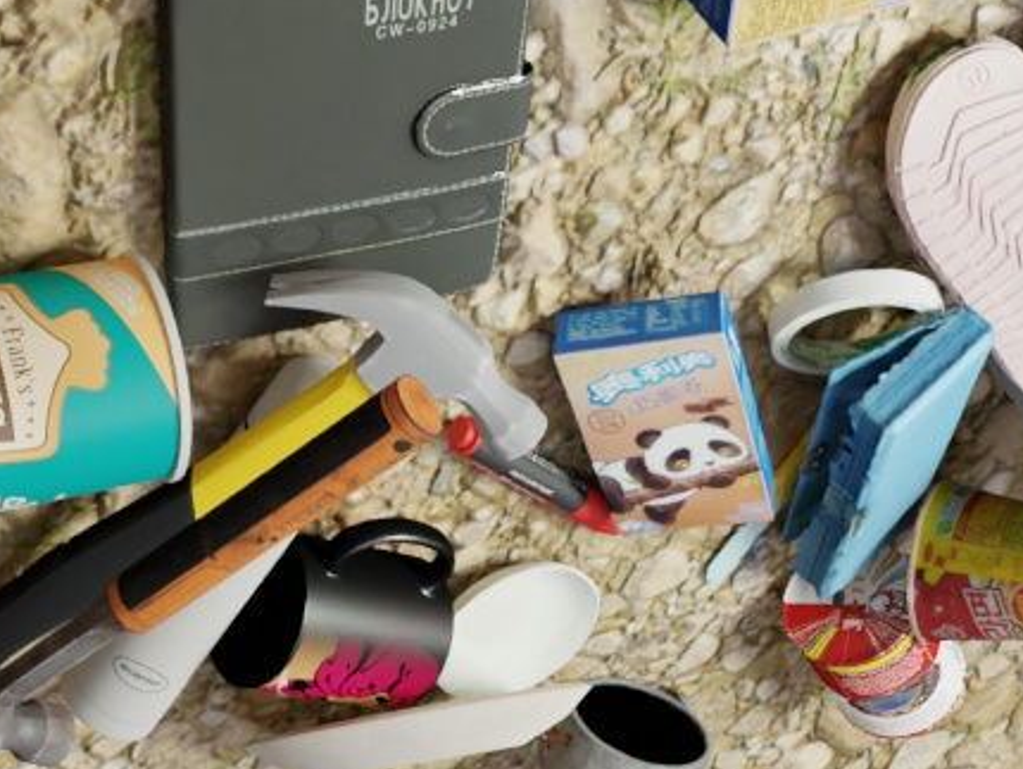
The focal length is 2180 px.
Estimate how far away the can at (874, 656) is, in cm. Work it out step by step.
Edges: (792, 574), (950, 713)
Real size across the line of sight ~ 13.2 cm
Apparent size = sqrt((950 - 792)**2 + (713 - 574)**2) = 210 px
Depth = focal length * real size / apparent size = 2180 * 13.2 / 210 = 137.0 cm
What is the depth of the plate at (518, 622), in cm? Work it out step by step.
Edges: (452, 616), (599, 616)
Real size across the line of sight ~ 8.3 cm
Apparent size = 599 - 452 = 147 px
Depth = focal length * real size / apparent size = 2180 * 8.3 / 147 = 123.1 cm
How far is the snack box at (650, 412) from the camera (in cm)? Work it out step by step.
Edges: (634, 301), (692, 528)
Real size across the line of sight ~ 12.1 cm
Apparent size = sqrt((692 - 634)**2 + (528 - 301)**2) = 234 px
Depth = focal length * real size / apparent size = 2180 * 12.1 / 234 = 112.7 cm
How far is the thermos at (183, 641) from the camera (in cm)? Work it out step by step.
Edges: (324, 366), (83, 725)
Real size across the line of sight ~ 21.0 cm
Apparent size = sqrt((324 - 83)**2 + (725 - 366)**2) = 432 px
Depth = focal length * real size / apparent size = 2180 * 21.0 / 432 = 106.0 cm
